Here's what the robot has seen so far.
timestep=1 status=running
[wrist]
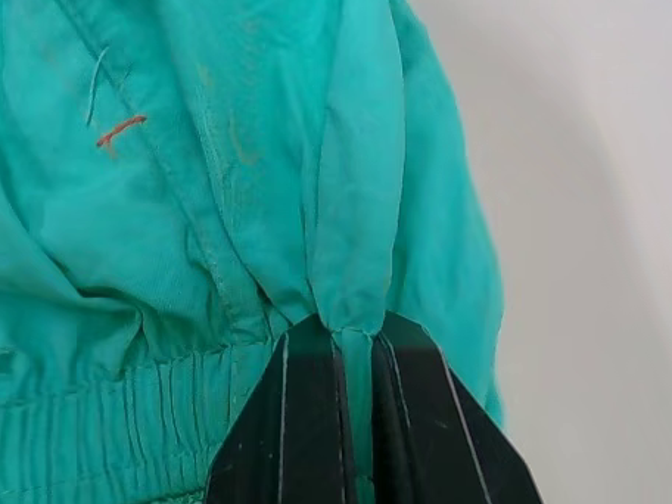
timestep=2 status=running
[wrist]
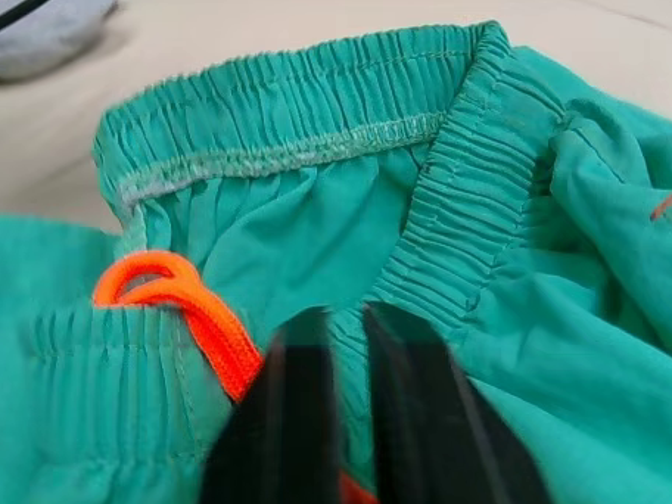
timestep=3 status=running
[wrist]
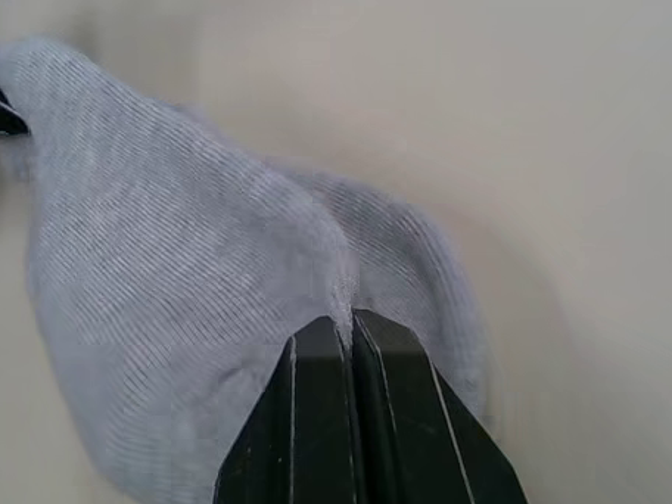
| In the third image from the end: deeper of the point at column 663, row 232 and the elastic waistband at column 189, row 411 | The point at column 663, row 232. |
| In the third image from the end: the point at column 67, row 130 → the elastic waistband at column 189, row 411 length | 7 cm. |
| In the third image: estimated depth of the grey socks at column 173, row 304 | 12 cm. |
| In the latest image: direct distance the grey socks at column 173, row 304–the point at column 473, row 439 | 8 cm. |
